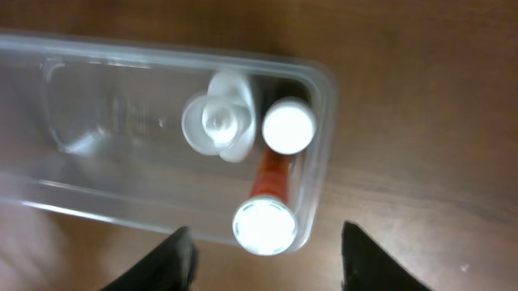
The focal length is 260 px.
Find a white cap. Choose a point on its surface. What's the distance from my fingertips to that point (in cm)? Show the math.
Where the fingertips would meet: at (256, 241), depth ≈ 9.5 cm
White cap: at (290, 122), depth ≈ 16.0 cm
Forward = object depth - fingertip depth = 16.0 - 9.5 = 6.5 cm
Right of the fingertips ≈ 2.1 cm
Down from the fingertips ≈ -4.8 cm
Distance = √(forward² + right² + down²) = √(6.5² + 2.1² + (-4.8)²) = 8.3 cm
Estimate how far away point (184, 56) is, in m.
0.267
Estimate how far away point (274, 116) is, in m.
0.160
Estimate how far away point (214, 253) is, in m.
0.320
